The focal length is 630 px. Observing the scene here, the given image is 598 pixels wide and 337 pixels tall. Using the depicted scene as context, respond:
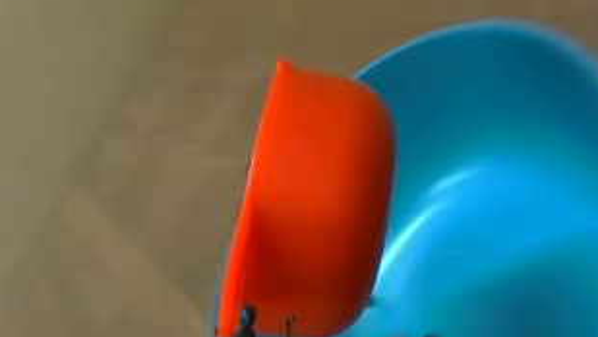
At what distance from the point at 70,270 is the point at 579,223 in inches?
24.82

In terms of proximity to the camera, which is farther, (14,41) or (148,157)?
(14,41)

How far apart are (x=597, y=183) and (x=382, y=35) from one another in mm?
277

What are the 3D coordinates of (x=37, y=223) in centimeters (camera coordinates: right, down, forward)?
(-38.9, 8.2, 90.3)

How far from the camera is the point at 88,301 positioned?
639 mm

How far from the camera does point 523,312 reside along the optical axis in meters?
0.228

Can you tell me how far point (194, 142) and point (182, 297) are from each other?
0.636 ft

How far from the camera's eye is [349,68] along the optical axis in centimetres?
48.2

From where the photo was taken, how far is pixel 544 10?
358 millimetres

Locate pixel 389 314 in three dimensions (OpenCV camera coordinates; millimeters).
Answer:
(38, 62, 272)

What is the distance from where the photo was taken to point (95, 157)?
2.912 feet

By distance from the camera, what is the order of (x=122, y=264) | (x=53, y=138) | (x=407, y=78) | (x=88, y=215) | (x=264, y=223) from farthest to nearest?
(x=53, y=138) → (x=88, y=215) → (x=122, y=264) → (x=407, y=78) → (x=264, y=223)

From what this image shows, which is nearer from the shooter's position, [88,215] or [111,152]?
[88,215]

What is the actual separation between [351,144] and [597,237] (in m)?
0.125

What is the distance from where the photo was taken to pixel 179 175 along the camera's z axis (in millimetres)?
628

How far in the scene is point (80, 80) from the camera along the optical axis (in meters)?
0.892

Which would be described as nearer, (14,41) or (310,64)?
(310,64)

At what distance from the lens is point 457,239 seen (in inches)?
10.40

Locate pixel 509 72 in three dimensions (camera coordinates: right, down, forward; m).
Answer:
(0.070, -0.032, 0.219)

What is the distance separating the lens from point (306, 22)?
1.914 feet

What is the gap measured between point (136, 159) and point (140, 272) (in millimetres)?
206

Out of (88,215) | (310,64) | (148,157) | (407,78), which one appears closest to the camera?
(407,78)

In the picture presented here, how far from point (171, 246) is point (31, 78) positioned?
44.8 centimetres
